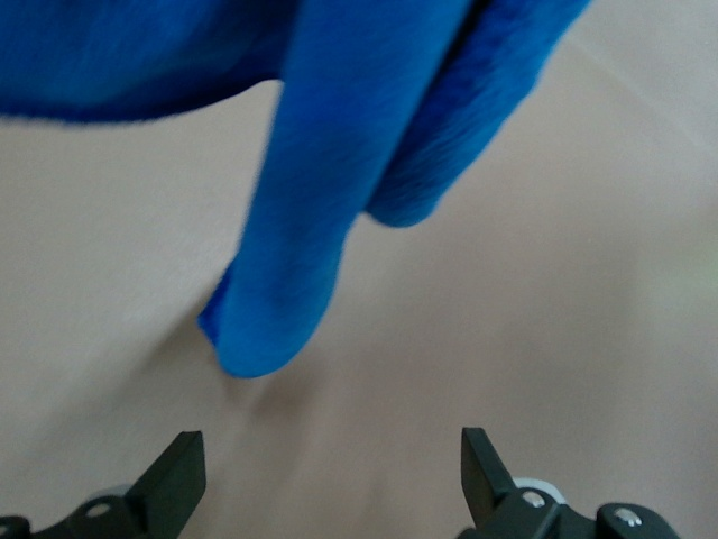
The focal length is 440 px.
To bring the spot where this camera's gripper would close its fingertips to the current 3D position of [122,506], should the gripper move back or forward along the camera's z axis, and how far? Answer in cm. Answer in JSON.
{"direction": "back", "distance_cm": 5.9}

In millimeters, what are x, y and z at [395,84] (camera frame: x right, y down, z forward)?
(7, -40, 91)

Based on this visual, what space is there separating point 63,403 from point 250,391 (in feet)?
0.318

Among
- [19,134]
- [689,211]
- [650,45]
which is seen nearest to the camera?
[19,134]

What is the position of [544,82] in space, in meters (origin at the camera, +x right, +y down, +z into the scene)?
(0.210, -0.221, 0.498)

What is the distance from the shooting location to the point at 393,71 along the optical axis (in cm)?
8.8

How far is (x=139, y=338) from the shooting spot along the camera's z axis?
0.826 feet

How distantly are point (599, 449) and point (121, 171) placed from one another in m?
0.406

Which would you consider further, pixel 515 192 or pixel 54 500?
pixel 515 192

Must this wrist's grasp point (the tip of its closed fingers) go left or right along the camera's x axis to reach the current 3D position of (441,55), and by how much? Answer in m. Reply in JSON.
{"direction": "right", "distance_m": 0.027}

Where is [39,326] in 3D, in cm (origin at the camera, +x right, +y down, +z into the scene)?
(-17.7, 2.8, 23.6)

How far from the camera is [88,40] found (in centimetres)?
8.9

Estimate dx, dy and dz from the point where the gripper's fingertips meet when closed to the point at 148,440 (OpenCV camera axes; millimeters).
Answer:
(-106, 28, 70)

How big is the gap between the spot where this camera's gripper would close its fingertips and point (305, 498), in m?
0.114

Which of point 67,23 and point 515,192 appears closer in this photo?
point 67,23

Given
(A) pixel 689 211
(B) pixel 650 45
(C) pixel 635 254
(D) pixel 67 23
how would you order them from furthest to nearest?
(B) pixel 650 45 > (A) pixel 689 211 > (C) pixel 635 254 > (D) pixel 67 23

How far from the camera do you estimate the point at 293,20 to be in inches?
4.25

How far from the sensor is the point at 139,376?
245mm

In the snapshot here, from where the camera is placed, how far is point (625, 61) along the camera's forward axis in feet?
1.934

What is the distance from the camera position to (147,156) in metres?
0.293

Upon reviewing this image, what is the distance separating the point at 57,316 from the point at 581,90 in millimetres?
573

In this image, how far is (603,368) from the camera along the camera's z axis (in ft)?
1.222

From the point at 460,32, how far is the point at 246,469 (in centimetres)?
24.1

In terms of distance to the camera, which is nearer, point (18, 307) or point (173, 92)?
point (173, 92)

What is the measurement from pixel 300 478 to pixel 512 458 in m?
0.154

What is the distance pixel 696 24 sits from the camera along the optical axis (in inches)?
28.69
